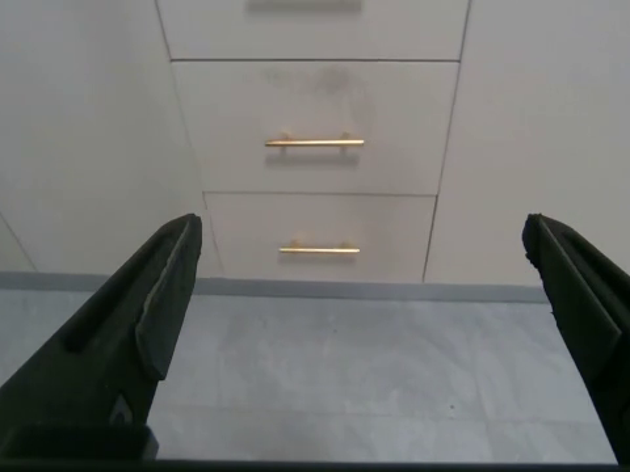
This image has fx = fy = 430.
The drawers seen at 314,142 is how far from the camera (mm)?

Roughly 623 mm.

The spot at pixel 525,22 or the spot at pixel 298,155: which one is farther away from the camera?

The spot at pixel 298,155.

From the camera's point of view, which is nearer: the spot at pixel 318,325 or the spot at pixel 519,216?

The spot at pixel 519,216.

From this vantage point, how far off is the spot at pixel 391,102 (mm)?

Roughly 582 mm.

